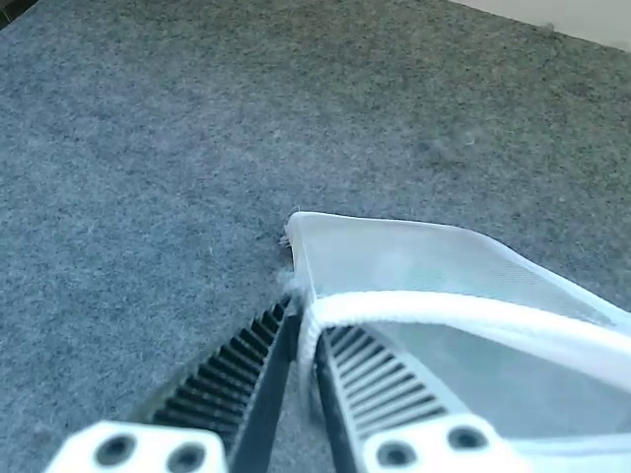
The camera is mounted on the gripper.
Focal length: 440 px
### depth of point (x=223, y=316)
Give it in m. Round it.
0.28

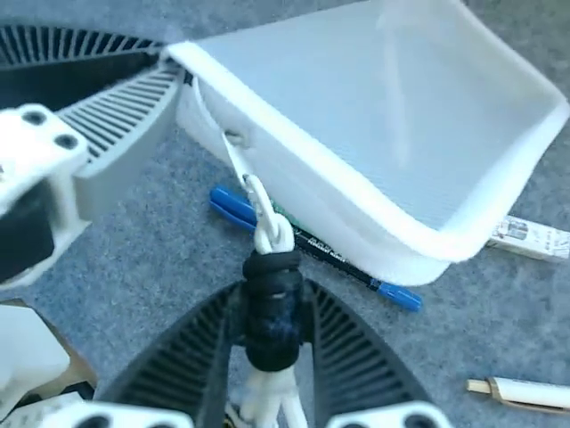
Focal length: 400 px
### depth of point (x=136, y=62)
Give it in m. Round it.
0.13

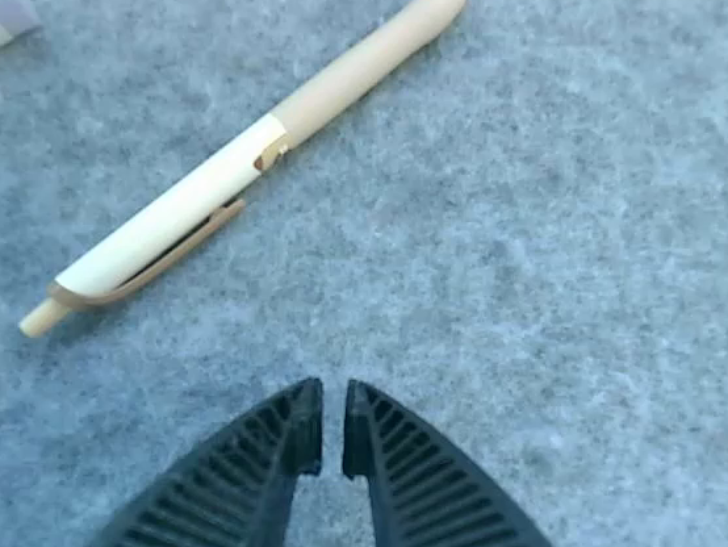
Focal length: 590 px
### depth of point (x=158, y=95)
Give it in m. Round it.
0.16

